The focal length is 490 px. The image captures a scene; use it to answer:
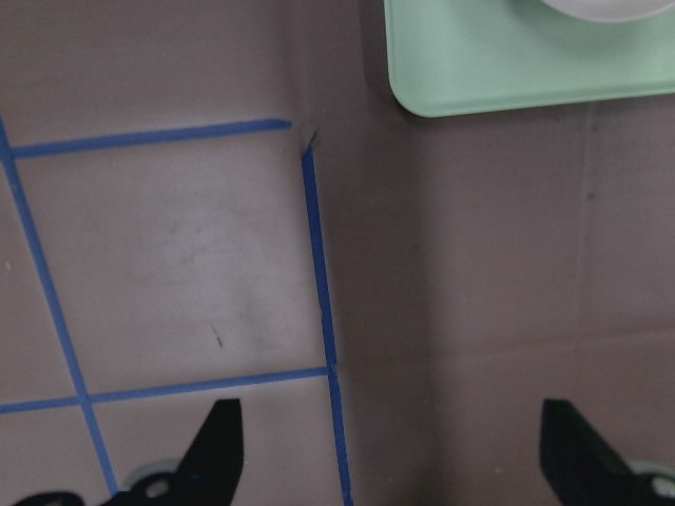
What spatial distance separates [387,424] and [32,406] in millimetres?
348

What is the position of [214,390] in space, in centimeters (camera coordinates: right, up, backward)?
(-12.8, -13.4, -48.0)

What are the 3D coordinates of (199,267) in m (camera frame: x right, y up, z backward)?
(-0.130, -0.013, -0.438)

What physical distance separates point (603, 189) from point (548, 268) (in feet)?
0.28

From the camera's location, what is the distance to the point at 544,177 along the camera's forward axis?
0.43 meters

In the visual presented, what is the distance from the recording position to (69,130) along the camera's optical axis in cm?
39.6

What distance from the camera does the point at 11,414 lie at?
0.47 metres

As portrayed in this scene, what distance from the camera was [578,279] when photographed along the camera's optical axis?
1.526ft

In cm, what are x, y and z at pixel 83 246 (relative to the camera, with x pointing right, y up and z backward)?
(-22.7, 0.6, -42.6)

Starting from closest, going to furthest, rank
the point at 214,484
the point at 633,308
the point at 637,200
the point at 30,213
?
the point at 214,484 → the point at 30,213 → the point at 637,200 → the point at 633,308

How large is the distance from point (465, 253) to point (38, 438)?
1.489 feet

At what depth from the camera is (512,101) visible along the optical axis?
410 mm

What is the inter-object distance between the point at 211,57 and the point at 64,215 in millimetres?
183

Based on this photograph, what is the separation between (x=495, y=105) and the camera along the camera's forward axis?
410 millimetres

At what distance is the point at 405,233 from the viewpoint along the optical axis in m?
0.44

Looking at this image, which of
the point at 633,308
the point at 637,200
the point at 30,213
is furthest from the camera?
the point at 633,308

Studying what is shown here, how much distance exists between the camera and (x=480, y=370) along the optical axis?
19.33 inches

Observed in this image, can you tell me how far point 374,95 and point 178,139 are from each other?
0.540ft

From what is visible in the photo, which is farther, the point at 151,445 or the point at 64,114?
the point at 151,445

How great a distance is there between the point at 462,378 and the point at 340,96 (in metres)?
0.29

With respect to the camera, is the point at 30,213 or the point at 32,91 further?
the point at 30,213

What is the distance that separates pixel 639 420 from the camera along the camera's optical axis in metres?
0.52
